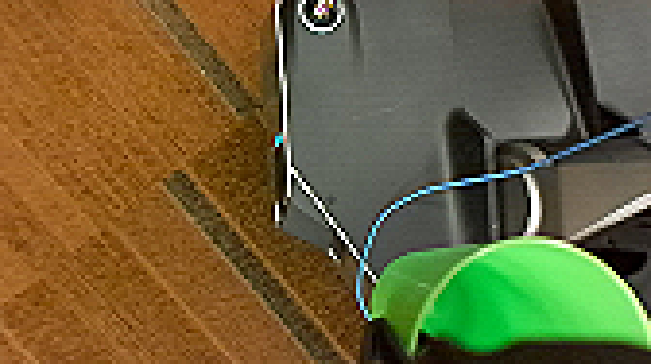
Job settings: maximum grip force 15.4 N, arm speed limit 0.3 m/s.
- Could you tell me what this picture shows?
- A bright green bowl-like object sits at the bottom right, with a thin blue cord and a large dark grey object behind it, above a brown floor with dark stripes.
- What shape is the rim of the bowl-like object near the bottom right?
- Its rim is rounded.
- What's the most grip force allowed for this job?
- 15.4 N
- Which one's further back, the bright green bowl near (505,296) or pixel (618,226)?
- pixel (618,226)
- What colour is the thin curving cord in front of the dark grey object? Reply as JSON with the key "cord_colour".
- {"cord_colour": "blue"}
